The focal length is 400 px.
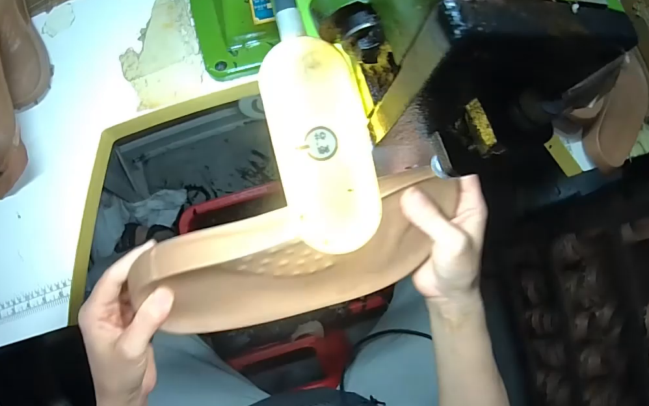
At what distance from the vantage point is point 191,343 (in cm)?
53.7

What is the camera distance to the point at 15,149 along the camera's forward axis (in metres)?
0.36

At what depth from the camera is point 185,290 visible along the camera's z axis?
0.941ft

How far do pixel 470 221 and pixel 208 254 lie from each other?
0.21 meters

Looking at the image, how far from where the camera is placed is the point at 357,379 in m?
0.56

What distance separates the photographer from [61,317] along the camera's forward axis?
361 mm

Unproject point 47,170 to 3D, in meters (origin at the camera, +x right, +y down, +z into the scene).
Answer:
(-0.324, -0.050, 0.392)

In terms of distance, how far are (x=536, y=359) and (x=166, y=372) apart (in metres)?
1.02

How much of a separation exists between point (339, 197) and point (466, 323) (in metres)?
0.24

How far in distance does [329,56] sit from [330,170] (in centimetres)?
4.2

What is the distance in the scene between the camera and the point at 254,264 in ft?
0.91

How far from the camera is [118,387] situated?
26.2cm

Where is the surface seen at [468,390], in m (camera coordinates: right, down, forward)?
(0.143, 0.177, 0.339)

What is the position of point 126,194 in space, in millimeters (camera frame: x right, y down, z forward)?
(-511, -34, 953)

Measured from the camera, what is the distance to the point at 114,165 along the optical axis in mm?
898

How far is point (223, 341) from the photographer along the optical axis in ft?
2.92

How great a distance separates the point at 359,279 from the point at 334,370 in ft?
1.39
